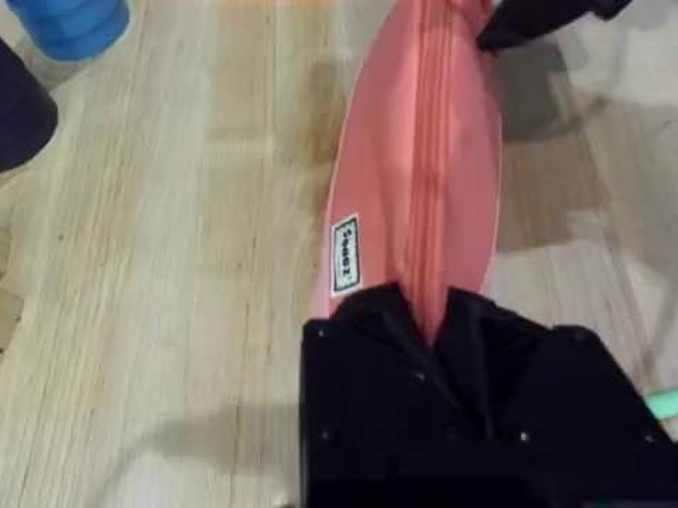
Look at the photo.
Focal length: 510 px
<question>Pixel <79, 431> is how far from the camera?</question>
<answer>approx. 25.1 centimetres</answer>
<question>Pixel <164, 416> is how far from the camera?</question>
<answer>approx. 25.2 centimetres</answer>
<question>Pixel <123, 459> is how far from the camera?</question>
<answer>approx. 24.4 centimetres</answer>
